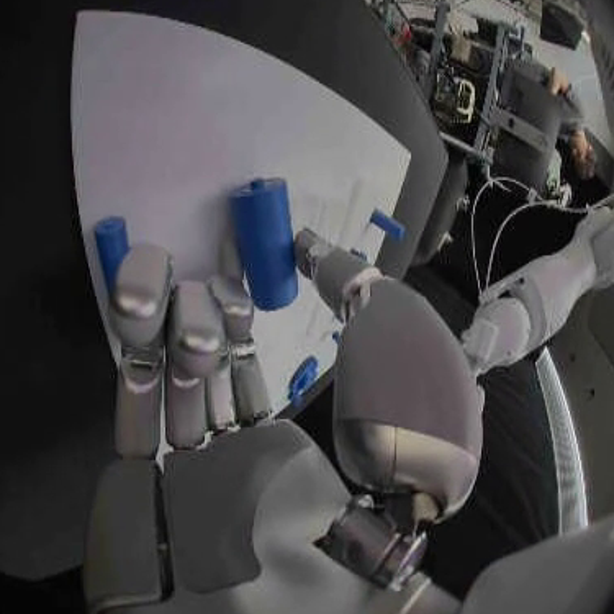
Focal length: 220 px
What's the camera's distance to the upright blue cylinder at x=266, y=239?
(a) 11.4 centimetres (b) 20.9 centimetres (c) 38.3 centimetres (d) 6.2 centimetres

a

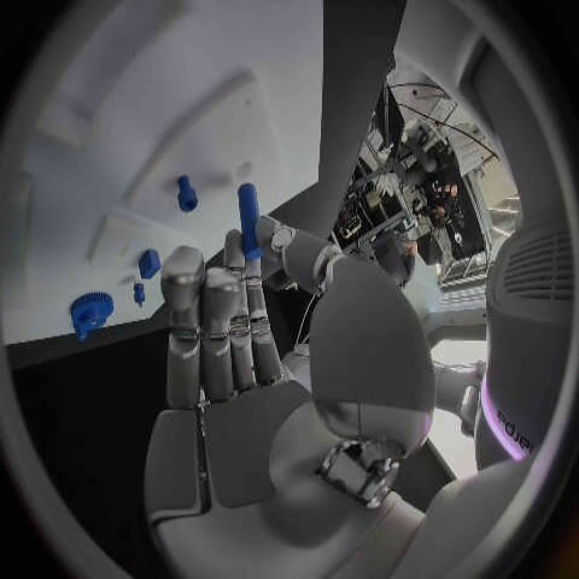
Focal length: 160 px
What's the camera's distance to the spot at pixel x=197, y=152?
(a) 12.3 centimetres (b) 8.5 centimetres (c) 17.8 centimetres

b

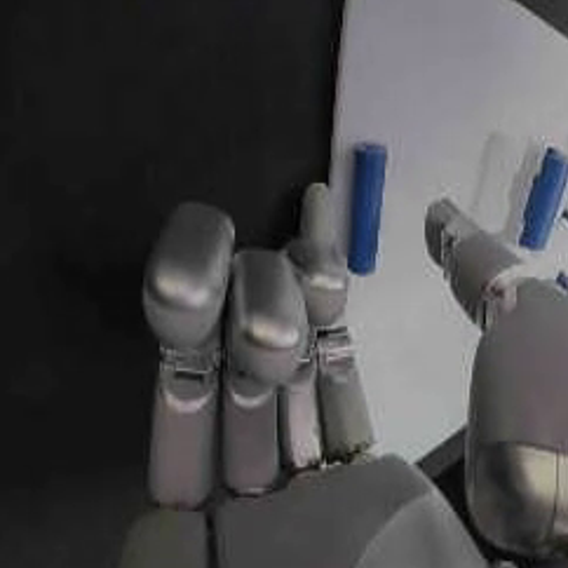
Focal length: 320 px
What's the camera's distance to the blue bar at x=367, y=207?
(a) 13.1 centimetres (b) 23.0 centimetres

a

